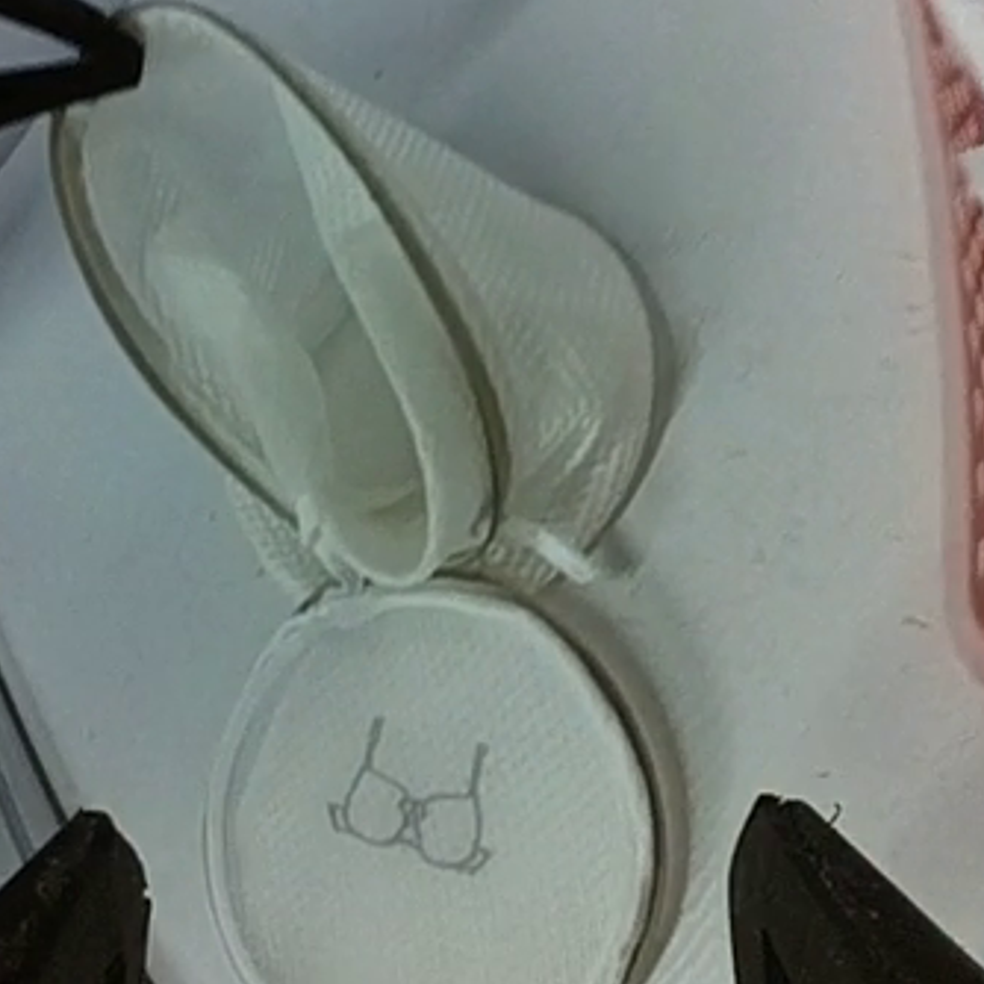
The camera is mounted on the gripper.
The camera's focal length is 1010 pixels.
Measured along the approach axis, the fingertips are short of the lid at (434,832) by 0.12 m.
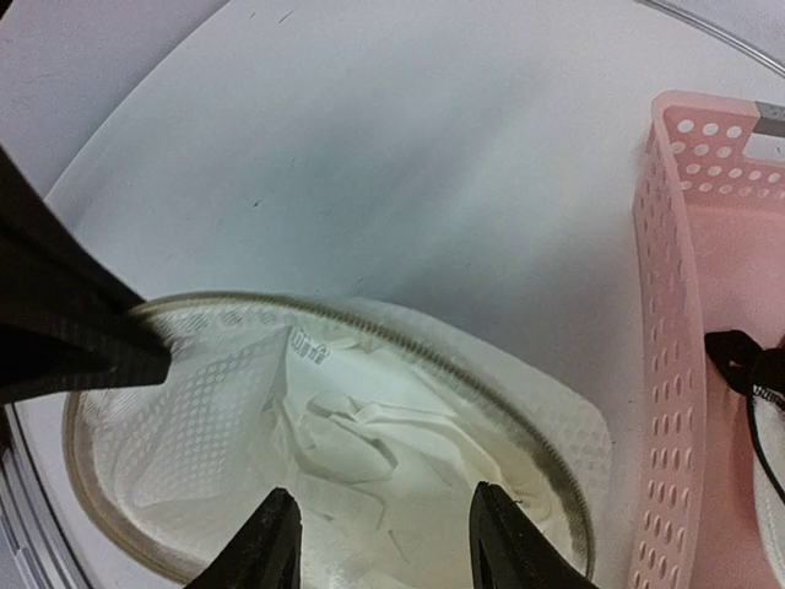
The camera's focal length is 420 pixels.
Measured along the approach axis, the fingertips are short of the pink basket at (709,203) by 0.14 m.
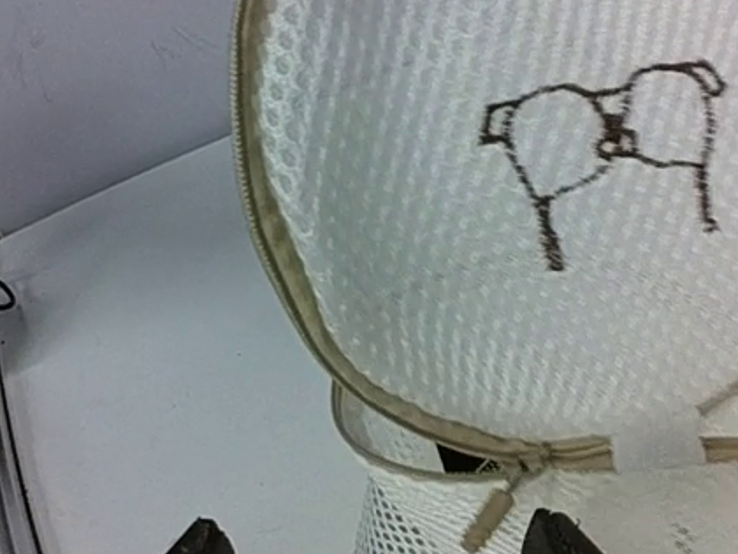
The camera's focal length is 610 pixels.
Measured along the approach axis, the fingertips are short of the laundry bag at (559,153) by 0.05 m.
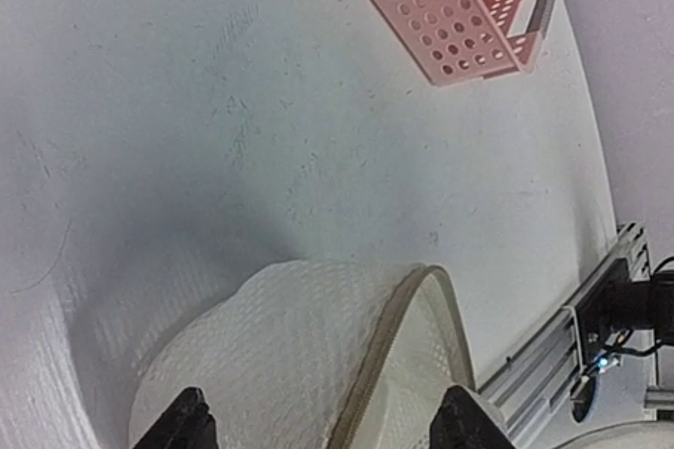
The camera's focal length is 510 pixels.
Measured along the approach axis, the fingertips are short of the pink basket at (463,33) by 0.29 m.
